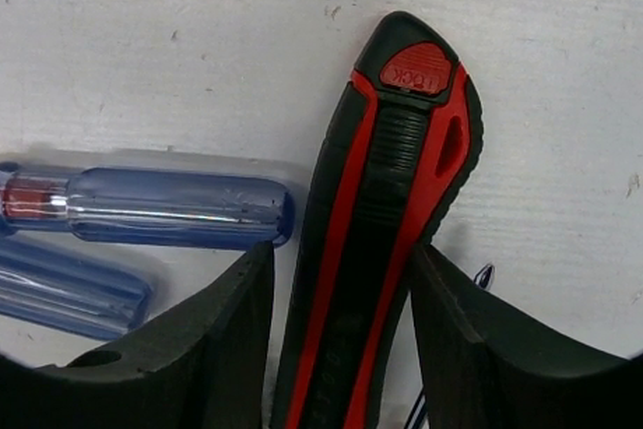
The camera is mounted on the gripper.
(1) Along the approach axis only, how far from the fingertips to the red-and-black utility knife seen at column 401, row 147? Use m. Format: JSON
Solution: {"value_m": 0.014}
